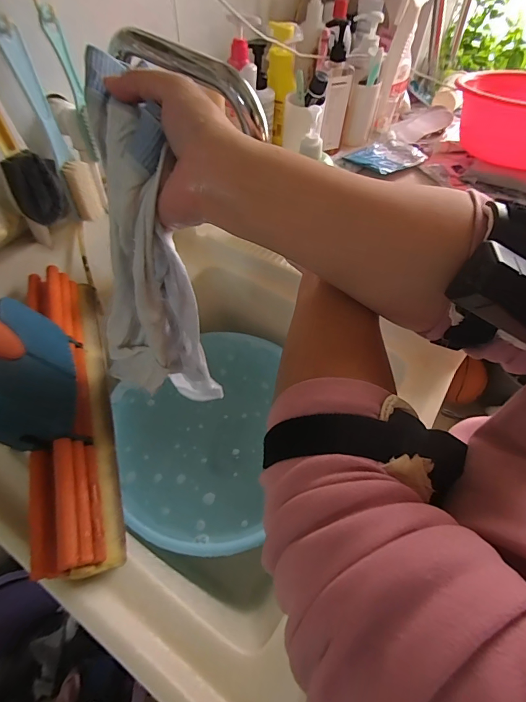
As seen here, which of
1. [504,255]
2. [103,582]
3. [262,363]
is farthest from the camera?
[262,363]

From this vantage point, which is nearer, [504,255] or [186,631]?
[504,255]

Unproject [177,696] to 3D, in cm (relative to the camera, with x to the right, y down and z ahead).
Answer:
(-7.2, 29.3, 31.5)

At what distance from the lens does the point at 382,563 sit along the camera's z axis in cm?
12.9

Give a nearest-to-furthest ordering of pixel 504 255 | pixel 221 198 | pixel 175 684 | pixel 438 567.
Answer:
pixel 438 567, pixel 504 255, pixel 221 198, pixel 175 684

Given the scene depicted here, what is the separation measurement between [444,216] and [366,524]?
0.573 ft

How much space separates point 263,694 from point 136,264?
381 millimetres

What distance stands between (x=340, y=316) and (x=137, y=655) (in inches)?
13.49

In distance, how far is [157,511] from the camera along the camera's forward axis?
19.34 inches

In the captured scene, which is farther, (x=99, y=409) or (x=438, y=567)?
(x=99, y=409)

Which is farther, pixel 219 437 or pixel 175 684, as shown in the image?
pixel 219 437

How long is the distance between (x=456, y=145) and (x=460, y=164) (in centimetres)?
6.0

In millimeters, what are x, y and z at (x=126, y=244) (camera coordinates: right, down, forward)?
(-102, -80, 277)

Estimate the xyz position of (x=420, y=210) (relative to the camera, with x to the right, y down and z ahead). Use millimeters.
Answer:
(92, -82, 217)

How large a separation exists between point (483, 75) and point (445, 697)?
3.280 ft

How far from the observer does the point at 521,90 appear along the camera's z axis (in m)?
0.750

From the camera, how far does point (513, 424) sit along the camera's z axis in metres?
0.215

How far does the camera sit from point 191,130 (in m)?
0.223

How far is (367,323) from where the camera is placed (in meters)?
0.243

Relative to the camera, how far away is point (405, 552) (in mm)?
131

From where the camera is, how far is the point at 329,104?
67.3cm

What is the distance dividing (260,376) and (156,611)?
343 mm

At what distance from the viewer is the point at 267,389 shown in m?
0.599
